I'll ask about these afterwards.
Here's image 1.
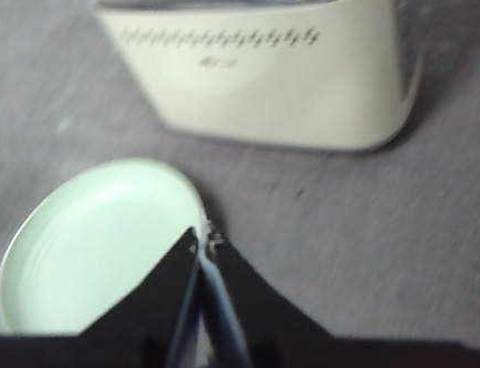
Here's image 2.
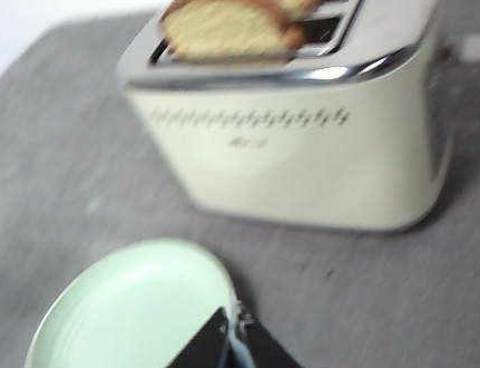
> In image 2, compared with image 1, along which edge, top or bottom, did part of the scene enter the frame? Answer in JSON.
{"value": "top"}
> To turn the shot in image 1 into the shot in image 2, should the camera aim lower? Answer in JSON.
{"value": "no"}
